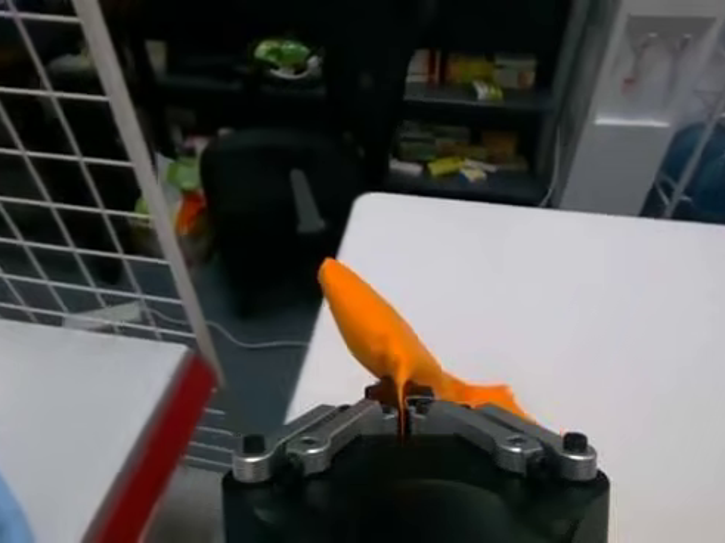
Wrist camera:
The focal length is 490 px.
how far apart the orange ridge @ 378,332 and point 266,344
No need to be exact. 133 centimetres.
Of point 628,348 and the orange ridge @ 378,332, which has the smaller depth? The orange ridge @ 378,332.
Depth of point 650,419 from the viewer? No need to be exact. 42 centimetres.
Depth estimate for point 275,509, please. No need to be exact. 14 centimetres.
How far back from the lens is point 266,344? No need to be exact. 152 centimetres.
